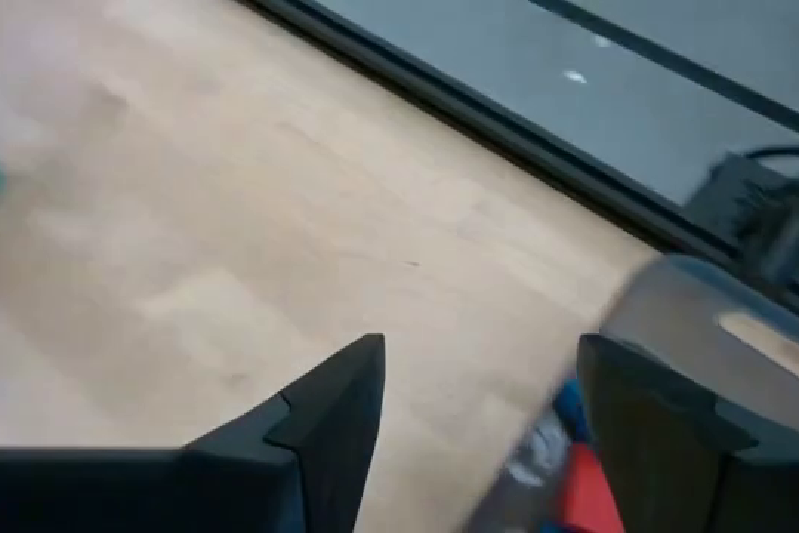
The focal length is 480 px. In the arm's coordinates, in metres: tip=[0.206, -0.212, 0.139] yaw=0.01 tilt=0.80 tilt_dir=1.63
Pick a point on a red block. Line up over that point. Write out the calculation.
Red block: at (589, 510)
Going straight down, the gripper lands at: (471, 430)
Gap right in the image: about 0.052 m
Gap up in the image: about -0.036 m
Image right, in the arm's axes = (cos(yaw), sin(yaw)) = (cos(0.01), sin(0.01)) = (1.000, 0.010)
Image up, in the arm's axes = (-sin(yaw), cos(yaw)) = (-0.010, 1.000)
Move = gap right * image right + gap up * image up = 0.052 * (1.000, 0.010) + (-0.036) * (-0.010, 1.000) = (0.052, -0.035) m
Target = tip + move = (0.206, -0.212) + (0.052, -0.035) = (0.258, -0.247) m
Distance to move = sqrt(0.052^2 + (-0.035)^2) = 0.063 m
Lined up already (within 0.02 m)? 0.063 >= 0.02, so no
